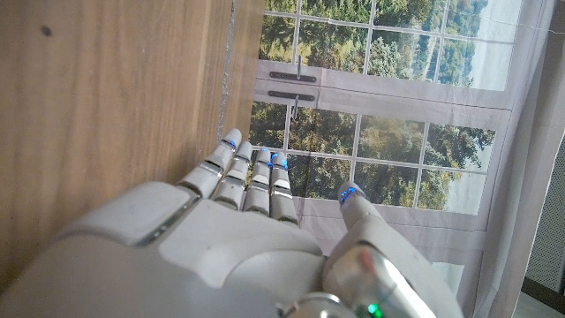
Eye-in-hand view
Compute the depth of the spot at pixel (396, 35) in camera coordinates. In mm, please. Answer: approx. 526 mm
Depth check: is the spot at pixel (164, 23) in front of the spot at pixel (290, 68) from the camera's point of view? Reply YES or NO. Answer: YES
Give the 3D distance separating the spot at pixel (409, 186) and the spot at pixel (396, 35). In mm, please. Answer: approx. 382 mm
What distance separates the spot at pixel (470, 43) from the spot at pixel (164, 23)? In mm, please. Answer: approx. 736 mm
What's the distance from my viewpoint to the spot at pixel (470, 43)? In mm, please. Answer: approx. 533 mm
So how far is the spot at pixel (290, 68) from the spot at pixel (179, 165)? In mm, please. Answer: approx. 433 mm
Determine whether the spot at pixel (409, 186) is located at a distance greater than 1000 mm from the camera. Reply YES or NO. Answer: NO
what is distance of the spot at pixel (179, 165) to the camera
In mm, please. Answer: approx. 175 mm
